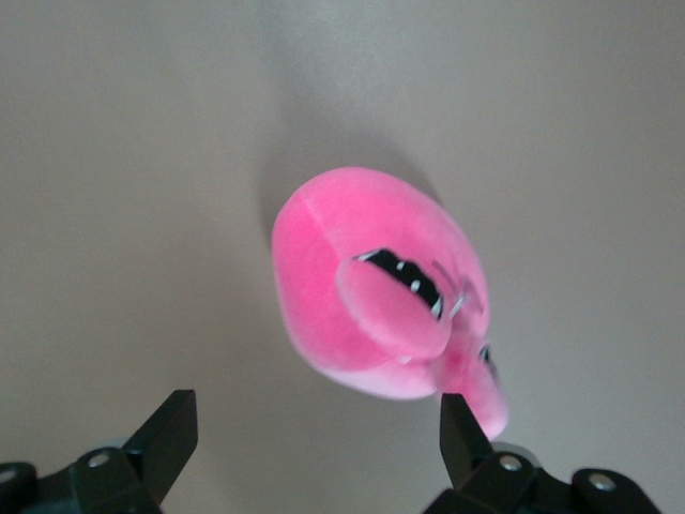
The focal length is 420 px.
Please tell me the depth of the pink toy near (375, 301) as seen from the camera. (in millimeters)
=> Roughly 173 mm
